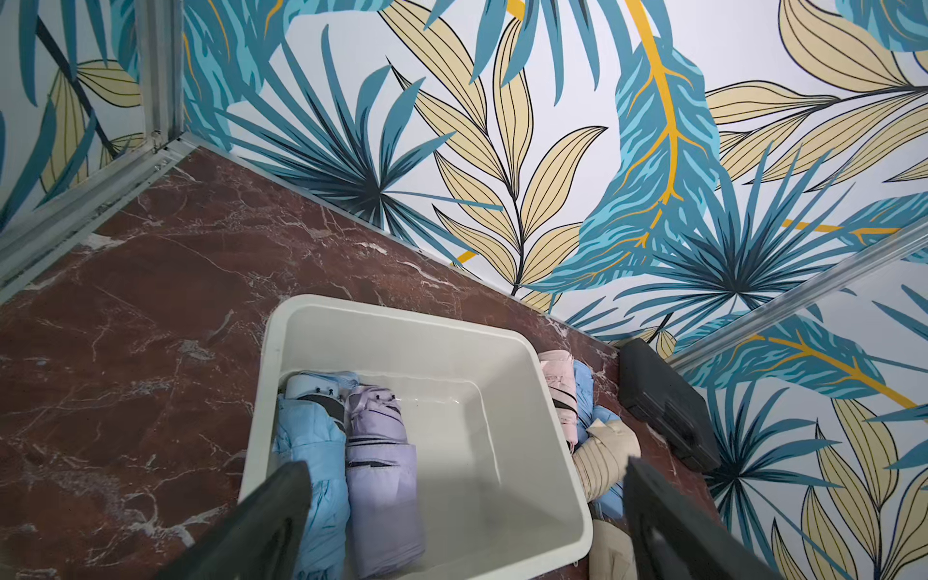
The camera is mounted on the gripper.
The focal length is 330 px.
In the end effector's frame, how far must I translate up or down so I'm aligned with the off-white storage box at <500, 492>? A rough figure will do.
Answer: 29 cm down
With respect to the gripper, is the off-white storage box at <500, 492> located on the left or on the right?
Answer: right
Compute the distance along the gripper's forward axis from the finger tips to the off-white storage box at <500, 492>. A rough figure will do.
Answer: 18 cm
